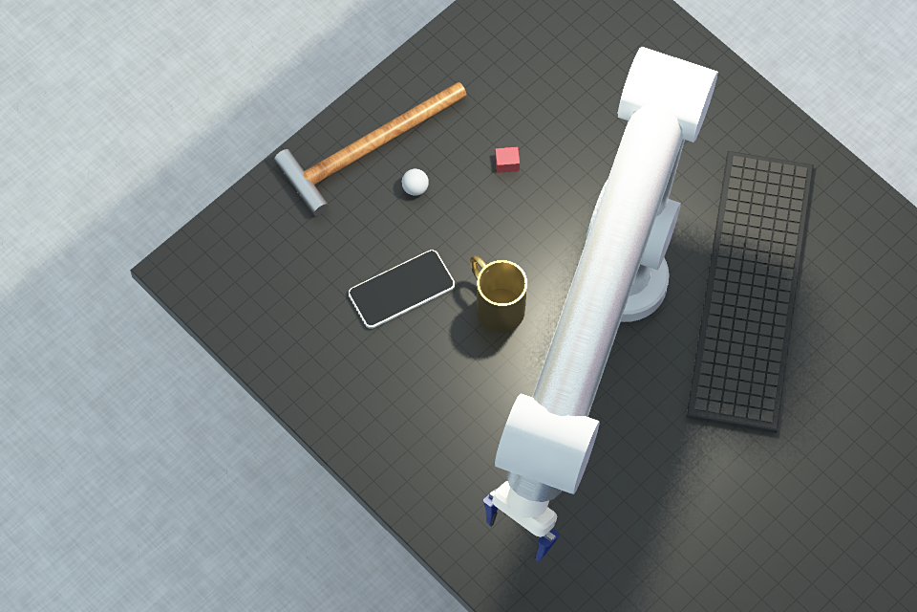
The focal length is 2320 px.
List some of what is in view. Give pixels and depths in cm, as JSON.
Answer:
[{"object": "mug", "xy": [500, 294], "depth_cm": 339.4}, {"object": "phone", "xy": [401, 289], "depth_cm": 339.2}]

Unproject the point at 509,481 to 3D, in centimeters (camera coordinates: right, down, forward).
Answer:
(6.6, 22.5, 298.0)

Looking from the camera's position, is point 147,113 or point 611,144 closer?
point 611,144

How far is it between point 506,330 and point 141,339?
90.7 centimetres

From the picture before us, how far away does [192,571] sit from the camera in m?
3.856

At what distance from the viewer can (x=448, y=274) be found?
133.93 inches

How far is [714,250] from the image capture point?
11.203 ft

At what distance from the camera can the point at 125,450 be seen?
3.944 metres

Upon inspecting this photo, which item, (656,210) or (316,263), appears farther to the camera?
(316,263)

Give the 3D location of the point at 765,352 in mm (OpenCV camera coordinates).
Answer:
(442, 67, 3344)

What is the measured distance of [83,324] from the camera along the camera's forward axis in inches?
159.09

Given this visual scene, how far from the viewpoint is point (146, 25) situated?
429.2 centimetres

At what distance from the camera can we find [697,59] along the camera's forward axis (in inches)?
140.33

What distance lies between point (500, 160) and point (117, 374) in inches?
35.78

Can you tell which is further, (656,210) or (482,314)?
(482,314)

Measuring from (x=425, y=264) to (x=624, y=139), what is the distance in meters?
0.479

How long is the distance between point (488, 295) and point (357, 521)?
0.662 metres

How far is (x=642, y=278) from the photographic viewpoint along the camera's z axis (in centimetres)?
331.9
